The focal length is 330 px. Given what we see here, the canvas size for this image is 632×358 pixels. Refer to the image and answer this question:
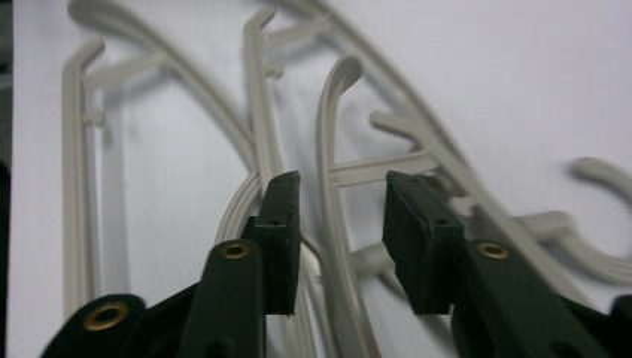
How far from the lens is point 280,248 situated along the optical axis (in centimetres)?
7.3

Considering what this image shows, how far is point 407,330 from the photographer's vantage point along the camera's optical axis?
0.431 ft

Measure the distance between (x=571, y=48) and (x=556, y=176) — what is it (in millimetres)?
106

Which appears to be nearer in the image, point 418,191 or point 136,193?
point 418,191

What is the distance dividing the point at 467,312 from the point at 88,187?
0.173 meters

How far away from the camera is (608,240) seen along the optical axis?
0.490 ft

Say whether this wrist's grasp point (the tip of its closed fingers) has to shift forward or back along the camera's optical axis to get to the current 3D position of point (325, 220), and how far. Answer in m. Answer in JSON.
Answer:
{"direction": "forward", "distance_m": 0.027}

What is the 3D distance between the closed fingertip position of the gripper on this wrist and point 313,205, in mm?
46

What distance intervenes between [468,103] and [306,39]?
0.111m

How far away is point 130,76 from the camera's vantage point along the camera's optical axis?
0.190m

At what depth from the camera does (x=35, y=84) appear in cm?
19.3

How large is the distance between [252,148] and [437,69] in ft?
0.414

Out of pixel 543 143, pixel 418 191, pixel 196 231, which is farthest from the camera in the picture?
pixel 543 143

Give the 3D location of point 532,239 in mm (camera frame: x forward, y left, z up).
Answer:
(139, -94, -26)

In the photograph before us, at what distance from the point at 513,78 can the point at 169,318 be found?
222mm

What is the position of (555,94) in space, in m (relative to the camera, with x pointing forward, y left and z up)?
(0.193, -0.144, 0.050)

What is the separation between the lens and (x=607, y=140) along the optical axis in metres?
0.176

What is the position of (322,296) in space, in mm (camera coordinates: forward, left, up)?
(131, -3, -48)

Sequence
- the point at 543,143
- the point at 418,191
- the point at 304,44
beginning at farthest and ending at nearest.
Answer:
the point at 304,44 > the point at 543,143 > the point at 418,191

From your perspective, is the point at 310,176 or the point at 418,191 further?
the point at 310,176

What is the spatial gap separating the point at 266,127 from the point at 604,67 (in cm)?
21.6

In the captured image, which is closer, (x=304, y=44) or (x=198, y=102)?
(x=198, y=102)

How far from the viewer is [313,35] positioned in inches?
7.90

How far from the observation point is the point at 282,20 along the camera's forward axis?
0.225 metres

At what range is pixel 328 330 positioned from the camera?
0.415 ft

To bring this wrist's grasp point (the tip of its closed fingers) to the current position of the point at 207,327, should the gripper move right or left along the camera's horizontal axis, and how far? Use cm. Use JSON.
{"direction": "left", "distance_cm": 2.5}

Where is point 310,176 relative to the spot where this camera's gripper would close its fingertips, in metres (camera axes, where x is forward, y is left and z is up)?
(0.053, 0.011, 0.007)
